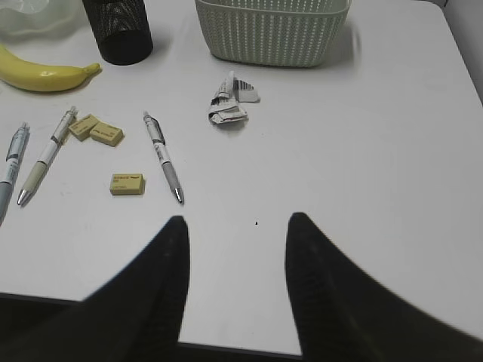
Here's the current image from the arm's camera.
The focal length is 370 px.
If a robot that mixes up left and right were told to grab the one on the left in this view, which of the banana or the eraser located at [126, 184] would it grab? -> the eraser
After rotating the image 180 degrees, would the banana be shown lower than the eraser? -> yes
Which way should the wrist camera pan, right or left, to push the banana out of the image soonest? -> right
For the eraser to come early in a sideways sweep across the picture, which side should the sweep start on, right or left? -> left
